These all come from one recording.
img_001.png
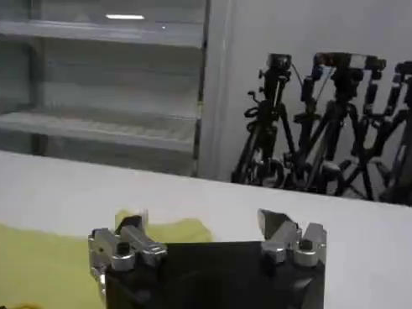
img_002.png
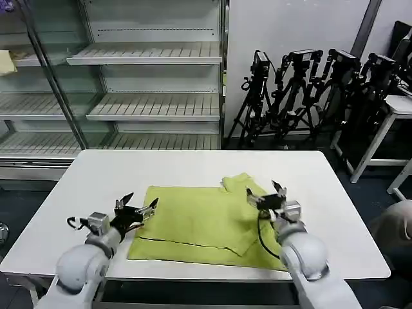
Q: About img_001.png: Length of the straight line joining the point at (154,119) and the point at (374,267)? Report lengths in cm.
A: Approx. 106.8 cm
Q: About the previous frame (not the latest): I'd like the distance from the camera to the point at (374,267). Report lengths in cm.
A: Approx. 35.0 cm
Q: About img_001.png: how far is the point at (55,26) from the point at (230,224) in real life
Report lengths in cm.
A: Approx. 97.5 cm
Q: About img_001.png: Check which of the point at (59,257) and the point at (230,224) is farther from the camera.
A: The point at (230,224)
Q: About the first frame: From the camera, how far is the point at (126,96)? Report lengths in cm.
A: Approx. 135.7 cm
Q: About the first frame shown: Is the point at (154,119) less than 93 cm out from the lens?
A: No
